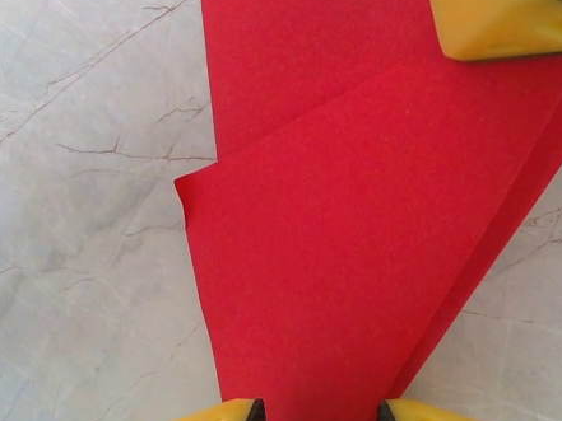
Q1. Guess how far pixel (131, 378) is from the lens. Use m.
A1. 0.12 meters

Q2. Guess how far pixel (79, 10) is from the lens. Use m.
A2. 0.14 meters

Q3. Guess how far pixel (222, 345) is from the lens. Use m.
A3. 0.11 meters

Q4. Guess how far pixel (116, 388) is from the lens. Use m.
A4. 0.12 meters

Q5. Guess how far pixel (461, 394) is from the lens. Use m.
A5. 0.10 meters

